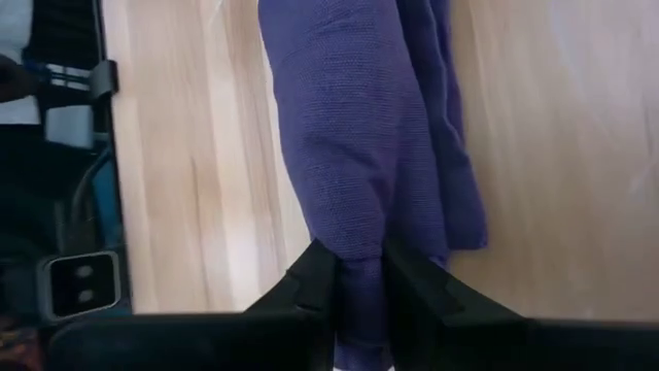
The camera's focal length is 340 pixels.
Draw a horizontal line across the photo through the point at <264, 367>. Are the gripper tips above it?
yes
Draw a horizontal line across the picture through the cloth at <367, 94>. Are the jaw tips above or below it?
below
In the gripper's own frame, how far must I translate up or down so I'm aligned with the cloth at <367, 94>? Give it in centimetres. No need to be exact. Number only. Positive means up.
5
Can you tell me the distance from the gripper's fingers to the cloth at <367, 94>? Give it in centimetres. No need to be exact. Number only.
5
